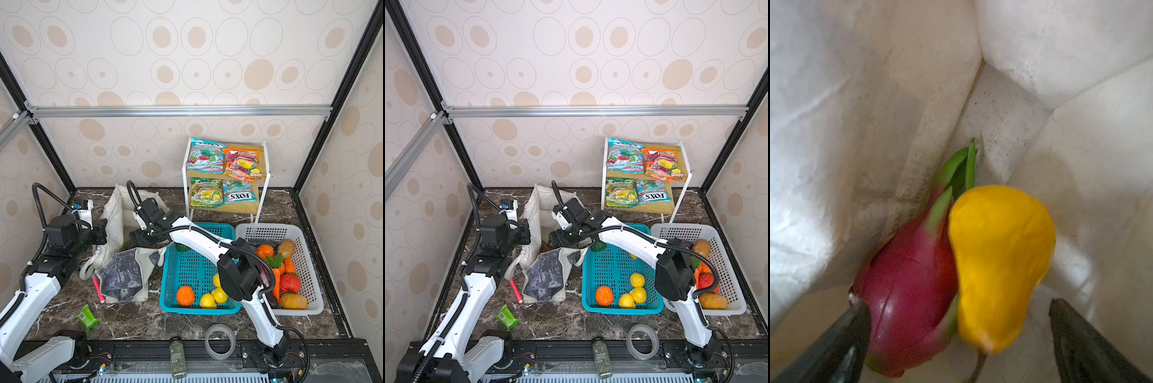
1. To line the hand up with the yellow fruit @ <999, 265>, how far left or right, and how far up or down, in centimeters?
Approximately 2.1 centimeters to the right and 0.9 centimeters up.
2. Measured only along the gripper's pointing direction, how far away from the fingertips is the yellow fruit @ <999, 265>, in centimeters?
Approximately 1.6 centimeters.
